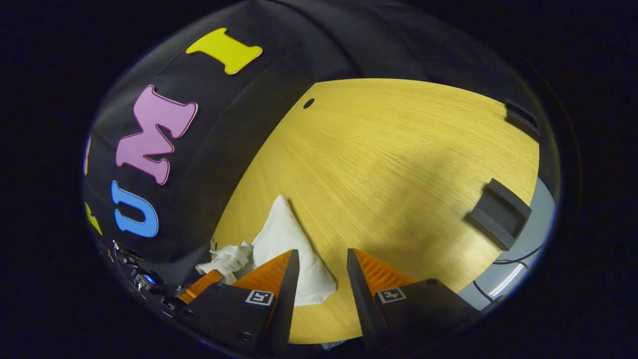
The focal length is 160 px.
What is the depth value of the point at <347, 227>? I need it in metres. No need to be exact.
approximately 0.20 m
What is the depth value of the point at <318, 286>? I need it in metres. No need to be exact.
approximately 0.18 m
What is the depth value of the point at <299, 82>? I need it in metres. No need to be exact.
approximately 0.52 m
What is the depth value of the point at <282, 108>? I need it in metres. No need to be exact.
approximately 0.56 m
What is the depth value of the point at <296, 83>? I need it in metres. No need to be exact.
approximately 0.51 m
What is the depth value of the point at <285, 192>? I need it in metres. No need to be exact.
approximately 0.34 m
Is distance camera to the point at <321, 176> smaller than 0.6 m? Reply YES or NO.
YES
